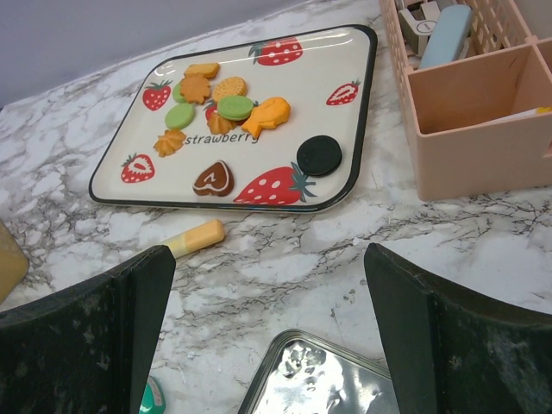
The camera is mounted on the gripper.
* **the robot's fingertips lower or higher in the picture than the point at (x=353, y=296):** higher
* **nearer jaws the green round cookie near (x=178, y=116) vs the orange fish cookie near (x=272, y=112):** the orange fish cookie
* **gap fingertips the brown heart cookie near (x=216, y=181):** 9.3 inches
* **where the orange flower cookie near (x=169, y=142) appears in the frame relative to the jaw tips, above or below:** above
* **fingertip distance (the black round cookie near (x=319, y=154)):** 8.2 inches
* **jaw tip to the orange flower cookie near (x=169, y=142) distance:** 13.3 inches
